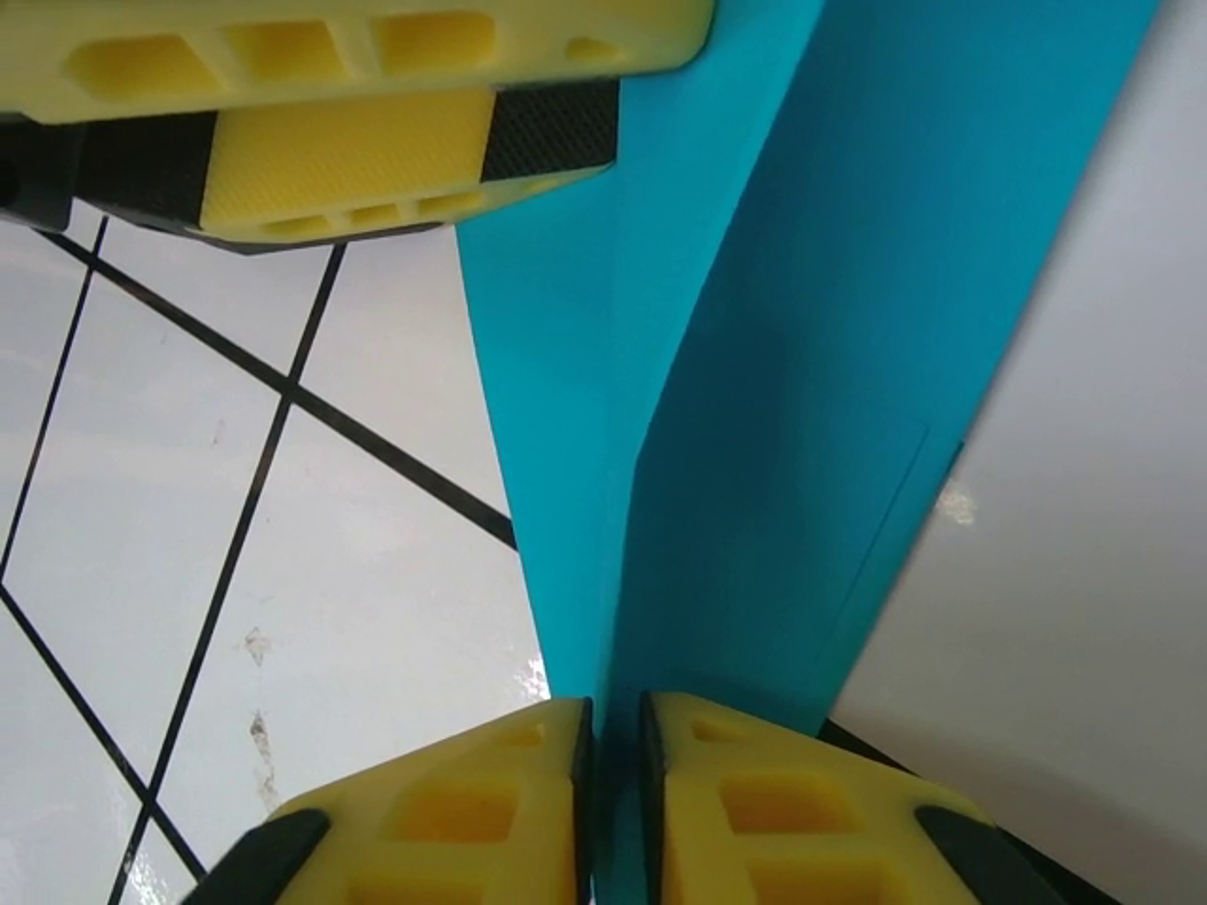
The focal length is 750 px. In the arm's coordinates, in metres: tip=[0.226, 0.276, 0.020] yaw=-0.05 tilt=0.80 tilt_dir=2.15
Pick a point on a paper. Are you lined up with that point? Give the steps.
Paper: at (793, 378)
Where the gripper would land if it went straight down: (619, 735)
Error right in the picture ≈ 0.024 m
Error up in the picture ≈ 0.042 m
Picture right, in the arm's axes = (cos(yaw), sin(yaw)) = (cos(-0.05), sin(-0.05)) = (0.999, -0.050)
Picture up, in the arm's axes = (-sin(yaw), cos(yaw)) = (0.050, 0.999)
Move = error right * picture right + error up * picture up = 0.024 * (0.999, -0.050) + 0.042 * (0.050, 0.999) = (0.026, 0.041) m
Target = tip + move = (0.226, 0.276) + (0.026, 0.041) = (0.252, 0.317) m
Length of the move = sqrt(0.026^2 + 0.041^2) = 0.049 m
Lined up (within 0.02 m)? 0.049 >= 0.02, so no
